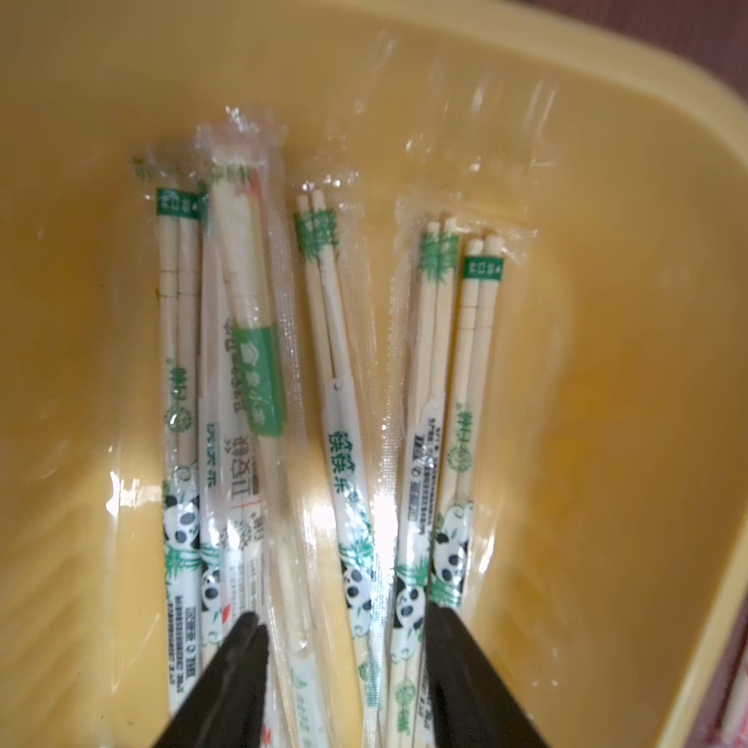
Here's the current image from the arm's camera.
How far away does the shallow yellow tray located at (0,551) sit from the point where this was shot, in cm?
10.1 cm.
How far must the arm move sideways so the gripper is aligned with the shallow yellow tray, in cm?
Left 8.5 cm.
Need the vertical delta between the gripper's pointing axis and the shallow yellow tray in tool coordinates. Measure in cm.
Up 0.8 cm.
